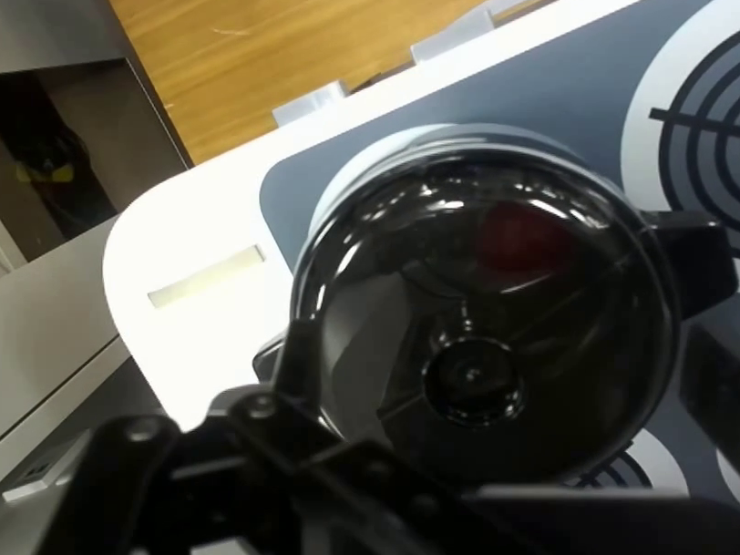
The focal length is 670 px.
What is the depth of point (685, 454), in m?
0.293
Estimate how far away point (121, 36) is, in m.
1.013
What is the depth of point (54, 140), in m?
1.009
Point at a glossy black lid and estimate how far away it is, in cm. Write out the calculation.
Location: (484, 292)
Edges: (312, 236), (666, 383)
Apparent size = √((666 − 312)² + (383 − 236)²) = 383 px
Real size ≈ 12.1 cm
Depth = focal length × real size / apparent size = 670 × 12.1 / 383 = 21.2 cm
